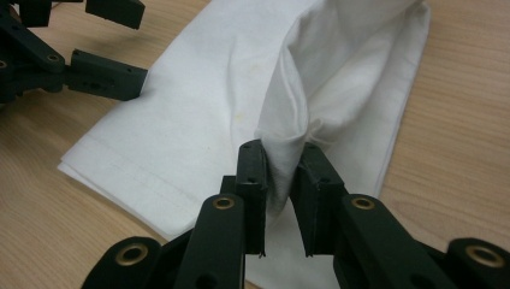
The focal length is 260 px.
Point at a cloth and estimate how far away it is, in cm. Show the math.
Location: (251, 75)
Opposite edges: (156, 62), (386, 164)
Size in pixels = sqrt((386 - 156)**2 + (164 - 62)**2) = 252 px
Physical size ~ 16.2 cm
Depth = focal length * physical size / size in pixels = 260 * 16.2 / 252 = 16.7 cm
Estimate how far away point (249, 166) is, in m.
0.084
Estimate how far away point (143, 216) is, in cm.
13.7
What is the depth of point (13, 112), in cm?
20.5
